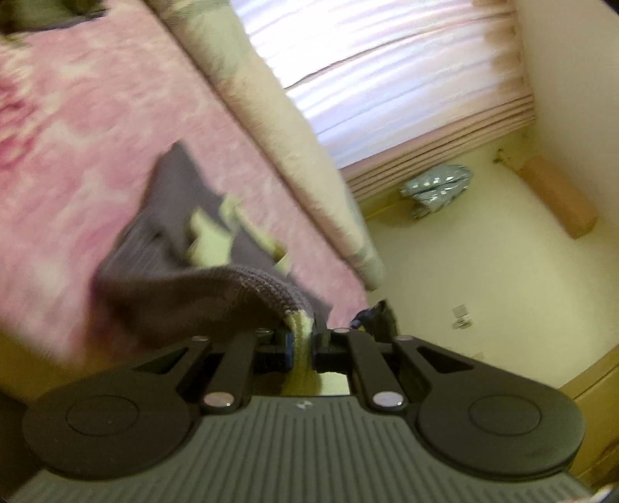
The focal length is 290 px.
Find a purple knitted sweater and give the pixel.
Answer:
(170, 240)

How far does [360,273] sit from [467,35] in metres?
1.90

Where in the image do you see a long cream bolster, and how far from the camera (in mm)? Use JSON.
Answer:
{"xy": [271, 128], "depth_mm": 790}

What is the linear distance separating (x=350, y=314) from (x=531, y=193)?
6.635 feet

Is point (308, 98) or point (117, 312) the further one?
point (308, 98)

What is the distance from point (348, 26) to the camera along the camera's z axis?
1400mm

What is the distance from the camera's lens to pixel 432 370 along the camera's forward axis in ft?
0.23

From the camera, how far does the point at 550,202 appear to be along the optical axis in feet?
5.49

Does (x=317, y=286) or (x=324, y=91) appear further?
(x=324, y=91)

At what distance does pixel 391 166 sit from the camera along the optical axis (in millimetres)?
2085

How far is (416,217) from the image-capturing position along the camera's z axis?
2224 mm

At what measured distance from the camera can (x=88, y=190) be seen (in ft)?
0.73

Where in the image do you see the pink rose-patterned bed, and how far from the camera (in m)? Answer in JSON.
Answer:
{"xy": [77, 116], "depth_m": 0.224}

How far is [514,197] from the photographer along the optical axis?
186.6 centimetres

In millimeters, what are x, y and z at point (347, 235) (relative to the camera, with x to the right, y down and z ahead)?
(160, -65, 1128)

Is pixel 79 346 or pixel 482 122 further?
pixel 482 122

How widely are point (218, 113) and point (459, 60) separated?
192.7 centimetres

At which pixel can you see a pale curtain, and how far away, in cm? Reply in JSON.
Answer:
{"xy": [387, 70], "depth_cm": 161.7}

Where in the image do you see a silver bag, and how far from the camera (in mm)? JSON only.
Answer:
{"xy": [437, 188], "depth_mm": 2055}

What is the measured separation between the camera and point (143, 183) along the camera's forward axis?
312mm

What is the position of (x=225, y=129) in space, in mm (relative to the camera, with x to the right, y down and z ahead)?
(-199, -300, 641)

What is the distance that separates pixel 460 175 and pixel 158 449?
245.7 centimetres
